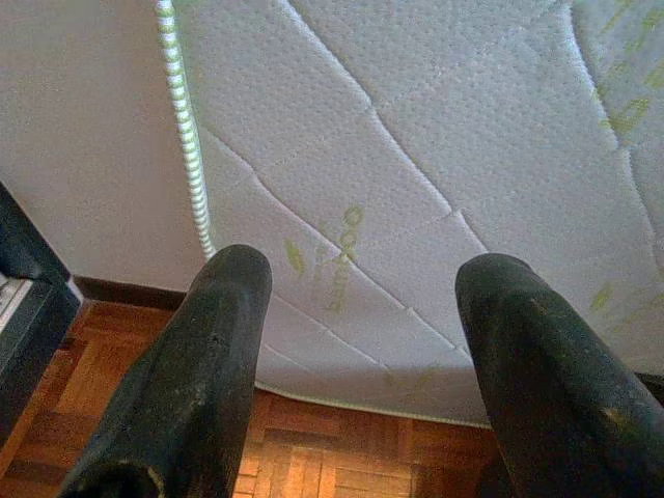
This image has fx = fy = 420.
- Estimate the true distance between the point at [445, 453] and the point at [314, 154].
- My estimate is 61 cm.
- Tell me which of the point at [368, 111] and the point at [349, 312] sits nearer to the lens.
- The point at [368, 111], I think.
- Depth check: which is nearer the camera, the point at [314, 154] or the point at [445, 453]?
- The point at [314, 154] is nearer the lens.
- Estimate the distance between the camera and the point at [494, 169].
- Roughly 25 cm.
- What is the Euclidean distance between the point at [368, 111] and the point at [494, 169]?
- Approximately 8 cm.
